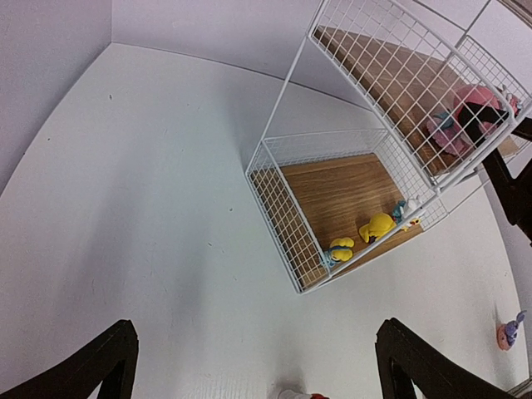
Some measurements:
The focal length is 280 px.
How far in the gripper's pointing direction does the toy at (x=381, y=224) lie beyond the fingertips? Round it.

27 cm

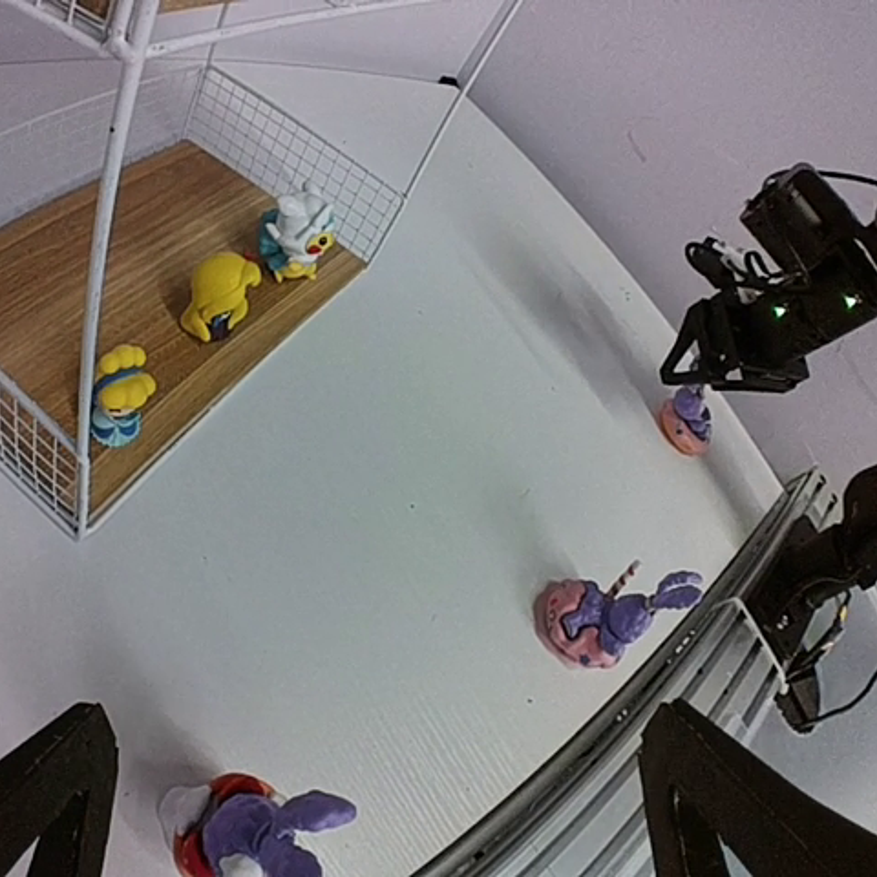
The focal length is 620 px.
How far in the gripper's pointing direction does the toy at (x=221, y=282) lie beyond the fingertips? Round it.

27 cm

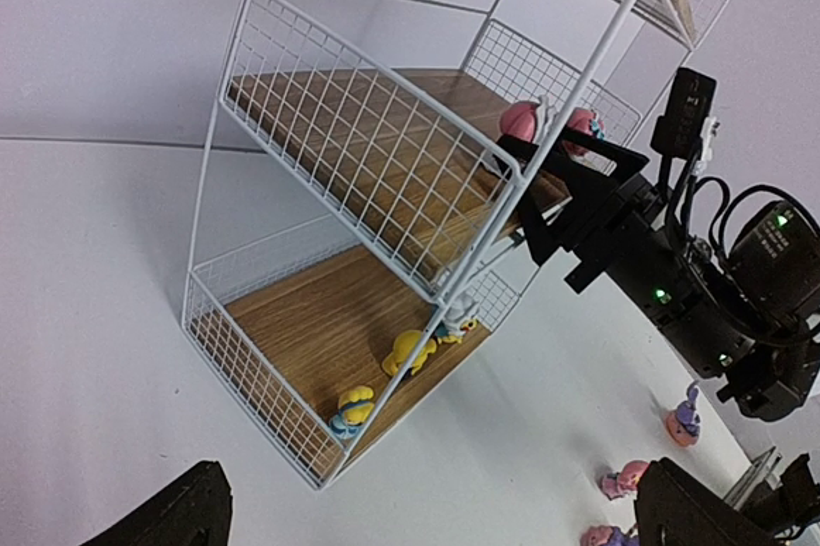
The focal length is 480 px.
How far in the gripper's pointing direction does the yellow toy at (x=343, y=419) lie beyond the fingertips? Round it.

23 cm

